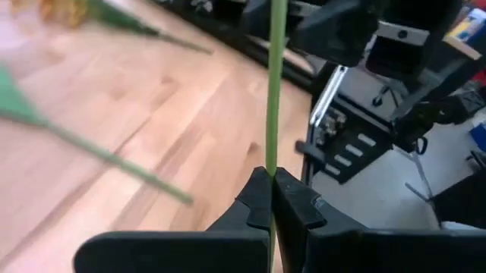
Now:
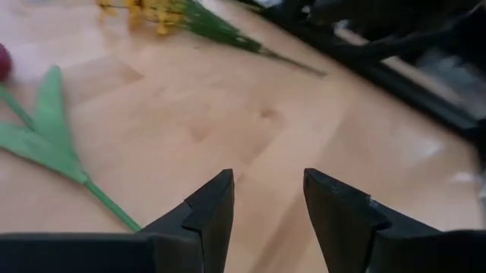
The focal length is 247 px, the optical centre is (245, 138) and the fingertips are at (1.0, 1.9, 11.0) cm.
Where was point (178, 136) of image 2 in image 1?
[101, 98]
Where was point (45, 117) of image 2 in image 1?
out of view
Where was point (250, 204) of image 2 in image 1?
[155, 133]
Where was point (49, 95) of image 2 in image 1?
out of view
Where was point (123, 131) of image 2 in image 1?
[60, 95]
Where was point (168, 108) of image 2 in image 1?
[91, 80]
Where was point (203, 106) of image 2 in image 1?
[117, 77]
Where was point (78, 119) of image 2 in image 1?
[24, 88]
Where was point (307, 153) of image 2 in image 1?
[195, 104]
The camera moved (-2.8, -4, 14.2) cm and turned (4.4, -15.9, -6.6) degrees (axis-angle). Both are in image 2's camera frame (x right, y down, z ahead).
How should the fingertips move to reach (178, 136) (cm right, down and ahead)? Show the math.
In image 1: (101, 98)
Lens distortion: small, but the shift is too small to rely on once the turn is undone
Depth ≈ 20.8 cm
Right of the camera = (x - centre x) × depth / focal length = (178 - 245) × 20.8 / 247 = -5.6 cm
Down from the camera = (y - centre y) × depth / focal length = (136 - 138) × 20.8 / 247 = -0.2 cm
From the fingertips = (right, down, depth) - fingertips = (-5.6, -0.2, 20.8) - (1.0, 1.9, 11.0) = (-6.6, -2.1, 9.8) cm
Would closing now pinch that exact spot? no
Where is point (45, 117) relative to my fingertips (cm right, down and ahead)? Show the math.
In image 1: out of view, so can't triangulate
Depth ≈ 17.4 cm
Right of the camera ≈ -14.3 cm
Down from the camera ≈ -1.5 cm
From the fingertips = (right, down, depth) - fingertips = (-14.3, -1.5, 17.4) - (1.0, 1.9, 11.0) = (-15.3, -3.4, 6.4) cm
Would closing now pinch that exact spot? no
